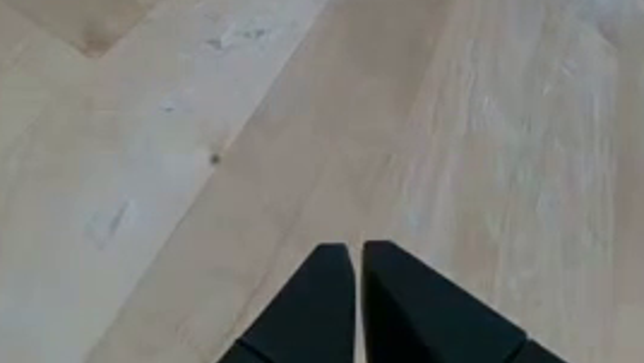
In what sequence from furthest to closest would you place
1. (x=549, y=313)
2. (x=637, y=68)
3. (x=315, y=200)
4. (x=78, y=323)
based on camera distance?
(x=637, y=68), (x=549, y=313), (x=315, y=200), (x=78, y=323)

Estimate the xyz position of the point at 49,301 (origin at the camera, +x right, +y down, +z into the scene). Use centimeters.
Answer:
(-6.1, 2.7, 17.3)

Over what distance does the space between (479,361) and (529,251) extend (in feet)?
0.676

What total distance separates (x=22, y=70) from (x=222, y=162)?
0.199 ft

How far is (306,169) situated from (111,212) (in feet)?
0.217

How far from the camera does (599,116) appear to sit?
1.145 feet

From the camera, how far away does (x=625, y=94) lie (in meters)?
0.376

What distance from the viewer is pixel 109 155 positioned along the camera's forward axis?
0.672 ft

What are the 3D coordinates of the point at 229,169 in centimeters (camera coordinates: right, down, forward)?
(-2.7, -0.4, 22.3)

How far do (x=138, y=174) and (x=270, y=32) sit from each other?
0.086m

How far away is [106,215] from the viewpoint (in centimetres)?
19.4

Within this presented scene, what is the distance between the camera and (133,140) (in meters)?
0.212

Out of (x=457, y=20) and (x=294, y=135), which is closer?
(x=294, y=135)

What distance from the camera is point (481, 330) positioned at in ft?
0.257

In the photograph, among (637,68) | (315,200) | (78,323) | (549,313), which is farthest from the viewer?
(637,68)

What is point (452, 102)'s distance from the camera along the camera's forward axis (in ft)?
0.981

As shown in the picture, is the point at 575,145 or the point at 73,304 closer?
the point at 73,304

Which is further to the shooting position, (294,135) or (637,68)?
(637,68)

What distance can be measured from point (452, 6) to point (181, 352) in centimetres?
21.9

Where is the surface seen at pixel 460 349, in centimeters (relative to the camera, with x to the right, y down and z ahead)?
(1.3, 1.6, 7.4)

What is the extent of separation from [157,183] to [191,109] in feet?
0.105

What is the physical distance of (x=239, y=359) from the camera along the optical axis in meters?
0.072

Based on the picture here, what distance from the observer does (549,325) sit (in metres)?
0.252
